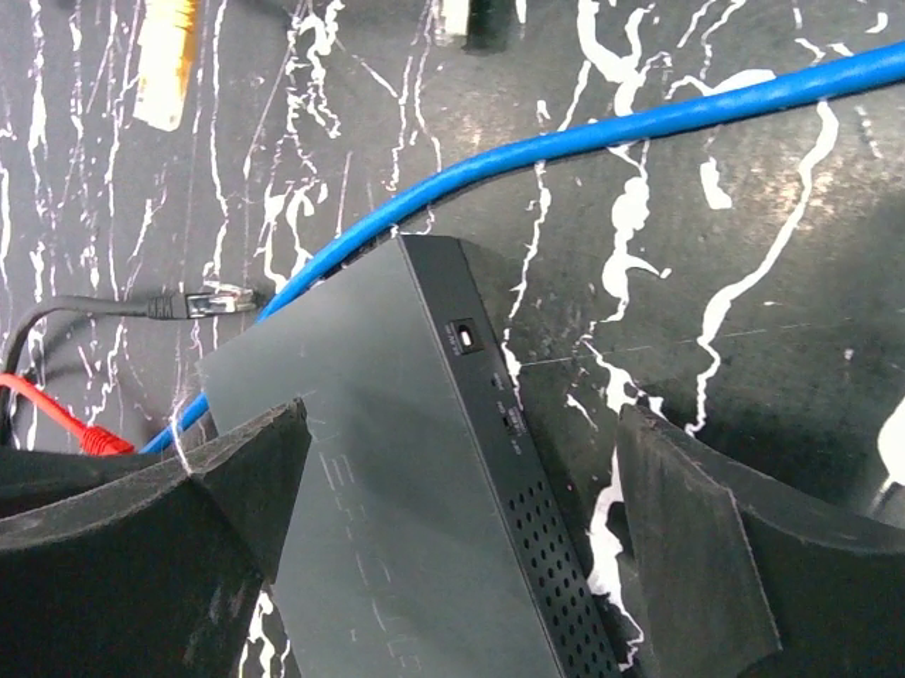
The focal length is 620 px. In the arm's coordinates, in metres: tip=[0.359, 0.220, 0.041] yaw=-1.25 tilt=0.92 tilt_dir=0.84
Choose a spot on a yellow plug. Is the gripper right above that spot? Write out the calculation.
Yellow plug: pixel (166, 28)
Where the gripper would land: (458, 417)
Offset right in the picture ≈ -0.097 m
Offset up in the picture ≈ 0.109 m
Picture right, in the arm's axes = (cos(yaw), sin(yaw)) = (cos(-1.25), sin(-1.25)) = (0.315, -0.949)
Picture up, in the arm's axes = (-sin(yaw), cos(yaw)) = (0.949, 0.315)
Move = offset right × picture right + offset up × picture up = -0.097 × (0.315, -0.949) + 0.109 × (0.949, 0.315) = (0.073, 0.126) m
New position = tip + move = (0.359, 0.220) + (0.073, 0.126) = (0.432, 0.346) m
Length of the move = √(0.073² + 0.126²) = 0.146 m
Lined up (within 0.02 m)? 0.146 ≥ 0.02, so no
